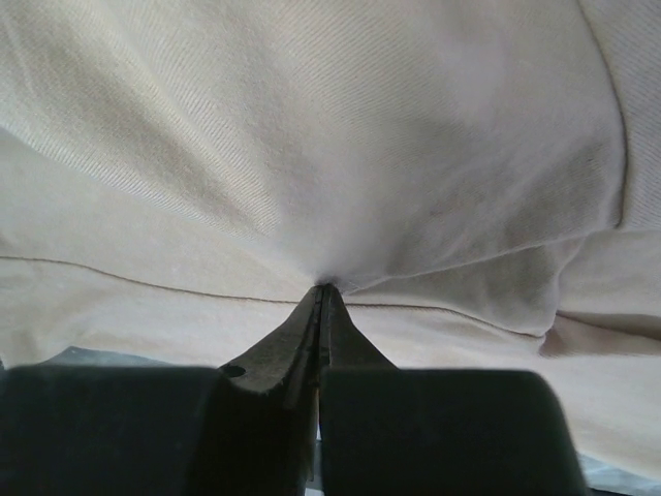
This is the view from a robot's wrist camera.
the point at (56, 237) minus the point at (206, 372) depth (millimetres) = 128
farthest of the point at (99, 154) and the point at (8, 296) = point at (8, 296)
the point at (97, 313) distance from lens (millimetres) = 196
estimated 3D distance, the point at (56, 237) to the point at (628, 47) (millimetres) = 191
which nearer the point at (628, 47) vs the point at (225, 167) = point at (628, 47)
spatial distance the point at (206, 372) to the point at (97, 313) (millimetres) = 195
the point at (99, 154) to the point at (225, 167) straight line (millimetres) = 28
